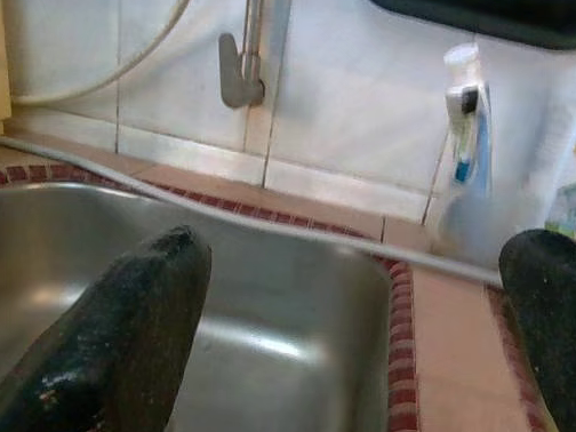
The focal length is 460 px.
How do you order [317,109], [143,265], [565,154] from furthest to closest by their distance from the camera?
[317,109] → [565,154] → [143,265]

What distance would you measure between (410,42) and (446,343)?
307 millimetres

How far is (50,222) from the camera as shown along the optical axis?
49.0cm

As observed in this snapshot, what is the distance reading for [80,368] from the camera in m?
0.057

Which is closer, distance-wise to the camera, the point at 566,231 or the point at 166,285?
the point at 166,285

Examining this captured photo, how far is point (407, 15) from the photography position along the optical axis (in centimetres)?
44.8

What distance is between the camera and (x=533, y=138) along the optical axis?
460mm

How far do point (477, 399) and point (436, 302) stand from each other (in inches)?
4.15

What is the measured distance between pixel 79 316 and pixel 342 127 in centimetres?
46.1

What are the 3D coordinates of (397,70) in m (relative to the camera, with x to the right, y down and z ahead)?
(0.114, -0.152, 0.473)

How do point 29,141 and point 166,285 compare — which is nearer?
point 166,285

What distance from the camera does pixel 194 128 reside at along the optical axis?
543mm

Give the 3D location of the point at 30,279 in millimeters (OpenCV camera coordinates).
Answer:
(-269, 66, 494)

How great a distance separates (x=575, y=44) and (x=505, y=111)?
84mm

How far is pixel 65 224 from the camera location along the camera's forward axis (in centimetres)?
49.5

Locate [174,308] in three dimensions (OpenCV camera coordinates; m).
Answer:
(-0.020, 0.016, 0.081)

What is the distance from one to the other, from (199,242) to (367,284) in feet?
1.109

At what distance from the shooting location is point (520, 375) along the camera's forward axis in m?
0.286

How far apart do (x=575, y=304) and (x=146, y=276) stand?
70 mm

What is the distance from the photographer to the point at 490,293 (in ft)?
1.258

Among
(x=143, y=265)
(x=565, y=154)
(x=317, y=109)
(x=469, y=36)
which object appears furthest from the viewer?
(x=317, y=109)

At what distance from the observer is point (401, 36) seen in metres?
0.462
